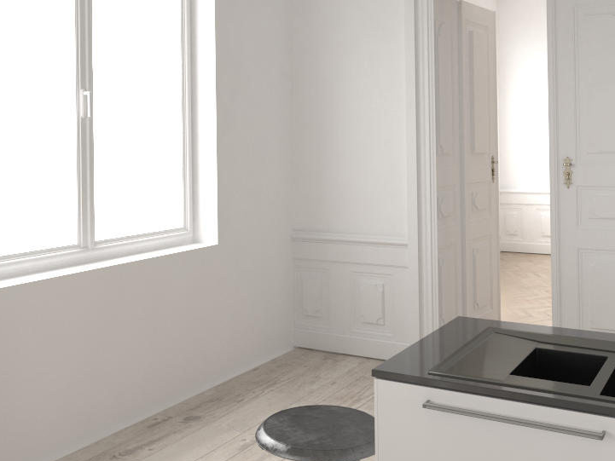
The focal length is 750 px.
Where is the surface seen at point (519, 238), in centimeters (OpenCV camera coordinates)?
(268, 8, 979)

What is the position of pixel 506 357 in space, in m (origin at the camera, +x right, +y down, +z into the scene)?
(0.49, 0.31, 1.96)

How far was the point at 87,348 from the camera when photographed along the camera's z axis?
3.69 metres

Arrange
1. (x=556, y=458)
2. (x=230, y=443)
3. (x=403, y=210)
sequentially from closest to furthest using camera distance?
(x=556, y=458) → (x=230, y=443) → (x=403, y=210)

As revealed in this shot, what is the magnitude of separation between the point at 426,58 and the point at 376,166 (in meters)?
0.78

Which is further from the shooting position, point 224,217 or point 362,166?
point 362,166

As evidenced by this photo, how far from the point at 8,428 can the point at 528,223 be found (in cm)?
764

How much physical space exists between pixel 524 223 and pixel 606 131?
16.6 feet

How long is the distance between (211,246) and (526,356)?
2.78 m

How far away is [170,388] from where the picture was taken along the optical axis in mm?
4253

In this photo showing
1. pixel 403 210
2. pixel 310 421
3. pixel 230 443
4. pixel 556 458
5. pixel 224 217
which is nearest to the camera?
pixel 556 458

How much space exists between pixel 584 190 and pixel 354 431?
3188 mm

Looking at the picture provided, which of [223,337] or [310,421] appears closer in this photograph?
[310,421]

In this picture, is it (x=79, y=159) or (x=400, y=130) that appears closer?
(x=79, y=159)

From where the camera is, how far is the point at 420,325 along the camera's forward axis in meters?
4.92

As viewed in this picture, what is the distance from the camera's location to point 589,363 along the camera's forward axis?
2.00 metres

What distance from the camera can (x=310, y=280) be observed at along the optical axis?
529cm

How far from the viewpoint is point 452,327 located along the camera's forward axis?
2.23 m

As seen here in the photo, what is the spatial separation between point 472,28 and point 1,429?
3.97m

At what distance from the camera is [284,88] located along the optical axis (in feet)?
16.9

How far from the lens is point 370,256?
5.04m

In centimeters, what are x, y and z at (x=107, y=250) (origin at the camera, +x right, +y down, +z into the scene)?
(-105, 10, 398)

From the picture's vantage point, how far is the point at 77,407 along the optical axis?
3656 mm
